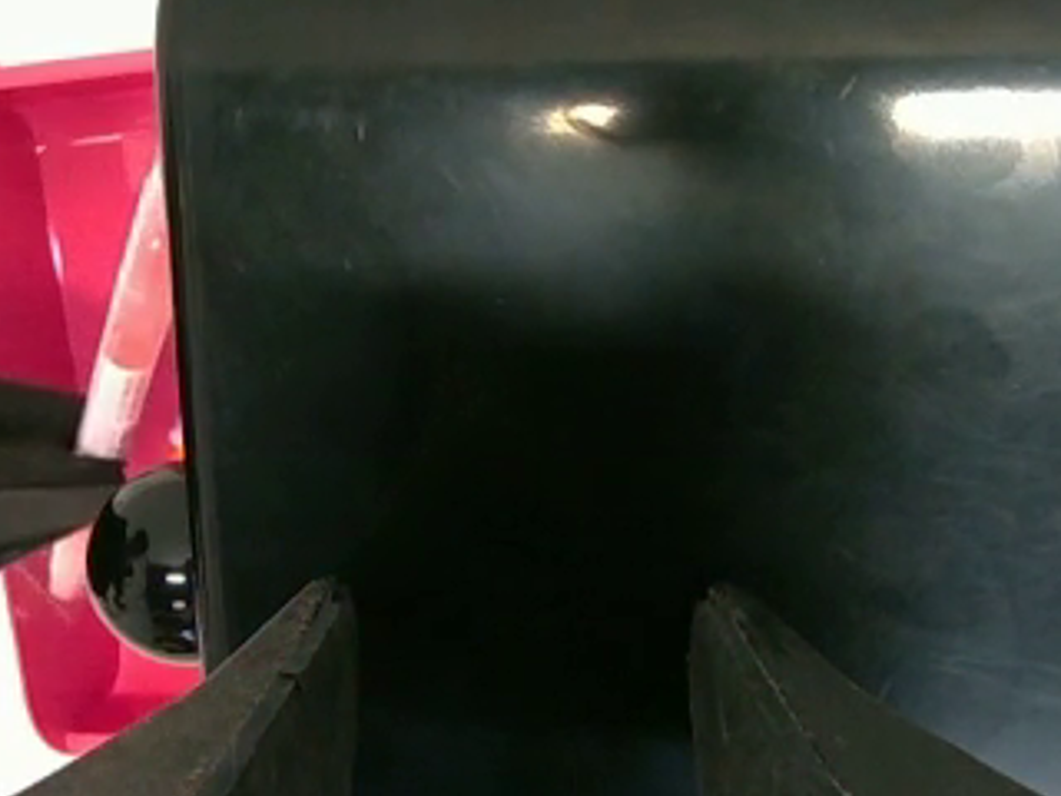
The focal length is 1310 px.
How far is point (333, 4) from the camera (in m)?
0.14
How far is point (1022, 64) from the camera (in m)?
0.13
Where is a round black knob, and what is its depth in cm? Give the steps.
Location: (144, 572)
Endpoints: (142, 479), (142, 648)
Size in pixels = 648 - 479 = 169 px
True size: about 2.4 cm
Distance = focal length * true size / size in pixels = 1310 * 2.4 / 169 = 18.6 cm
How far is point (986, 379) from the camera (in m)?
0.14
